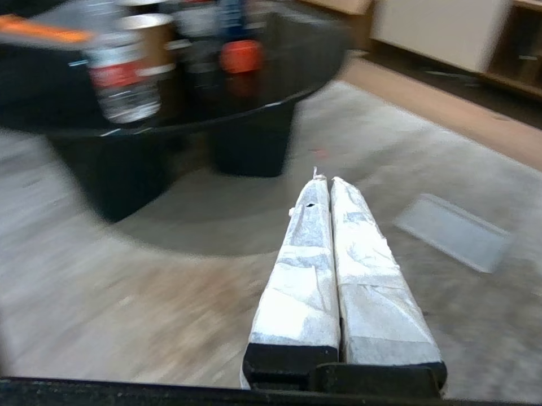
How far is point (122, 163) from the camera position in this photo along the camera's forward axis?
95.7 centimetres

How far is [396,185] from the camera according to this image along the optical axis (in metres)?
1.17

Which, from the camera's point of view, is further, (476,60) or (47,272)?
(476,60)

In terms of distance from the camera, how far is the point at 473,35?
1.56m

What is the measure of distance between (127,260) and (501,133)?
4.755 ft

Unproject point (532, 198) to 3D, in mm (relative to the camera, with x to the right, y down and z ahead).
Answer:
(843, -14, 1118)

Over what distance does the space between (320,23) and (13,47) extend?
0.75 meters

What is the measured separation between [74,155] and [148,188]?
0.25 meters

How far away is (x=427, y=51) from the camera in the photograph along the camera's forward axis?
1.76 metres

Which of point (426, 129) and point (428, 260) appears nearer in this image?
point (428, 260)

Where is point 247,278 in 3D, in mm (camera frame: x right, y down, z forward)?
(-58, 188, 903)

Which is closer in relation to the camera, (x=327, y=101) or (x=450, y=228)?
(x=450, y=228)

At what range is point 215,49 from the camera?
88.0 centimetres

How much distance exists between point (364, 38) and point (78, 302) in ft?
6.24

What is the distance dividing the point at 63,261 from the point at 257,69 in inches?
26.85

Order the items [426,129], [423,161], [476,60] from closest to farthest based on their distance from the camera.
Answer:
[423,161] → [426,129] → [476,60]

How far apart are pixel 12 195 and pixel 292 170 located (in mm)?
864

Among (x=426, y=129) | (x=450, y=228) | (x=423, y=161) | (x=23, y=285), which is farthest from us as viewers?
(x=426, y=129)

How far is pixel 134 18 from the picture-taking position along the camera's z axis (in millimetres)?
729

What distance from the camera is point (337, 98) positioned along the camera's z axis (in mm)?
1631

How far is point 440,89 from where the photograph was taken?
1.71 meters

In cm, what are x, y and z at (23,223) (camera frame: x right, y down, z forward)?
(-69.0, 5.8, 105.9)

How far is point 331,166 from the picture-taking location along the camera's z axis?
124.7cm
